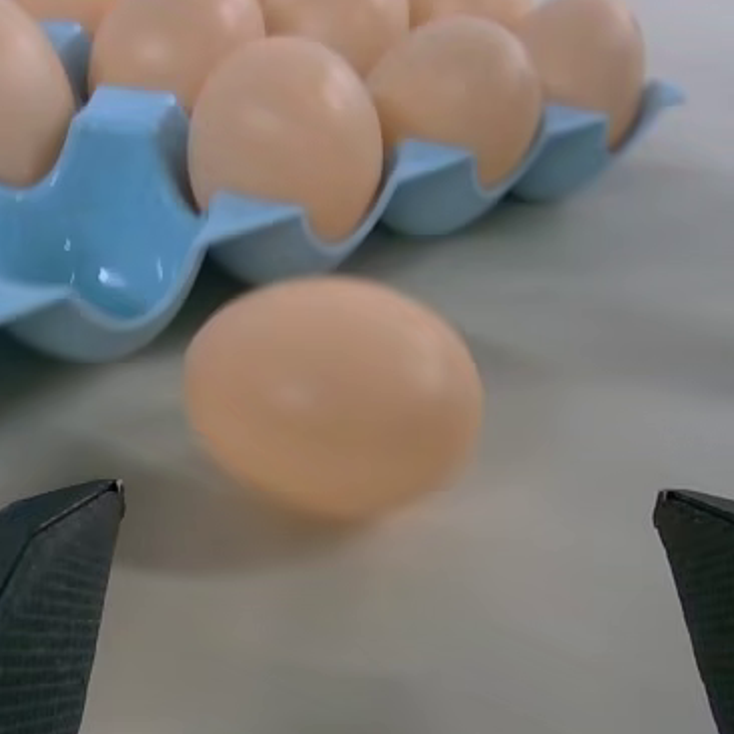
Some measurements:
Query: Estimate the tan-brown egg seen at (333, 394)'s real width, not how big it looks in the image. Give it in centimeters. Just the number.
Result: 5.2
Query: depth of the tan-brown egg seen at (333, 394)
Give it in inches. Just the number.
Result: 5.1
